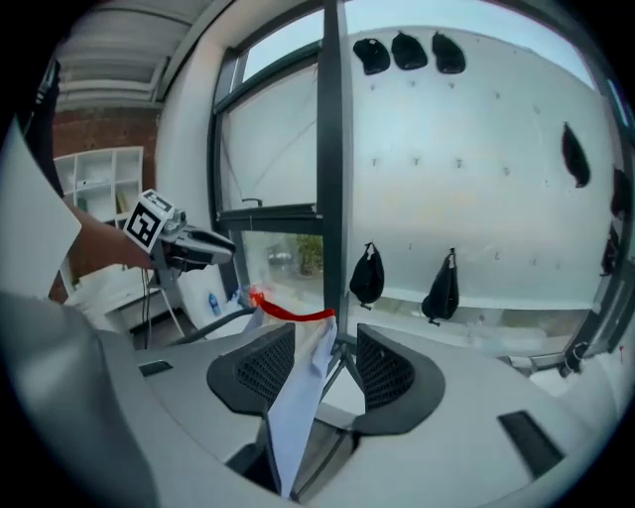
From where this photo was taken, how far away is the surface at (x=238, y=207), in millimetres? Format: JSON
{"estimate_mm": 831}

The surface at (x=352, y=252) and the surface at (x=342, y=128): which of them is farther from the lens? Format: JSON
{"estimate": "surface at (x=352, y=252)"}

Say the depth of the surface at (x=224, y=170). Answer in millimetres. Format: JSON
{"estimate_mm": 809}

Find the distance between the surface at (x=259, y=190) and the surface at (x=238, y=207). Answer in millimetres. Format: JSON
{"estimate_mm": 226}

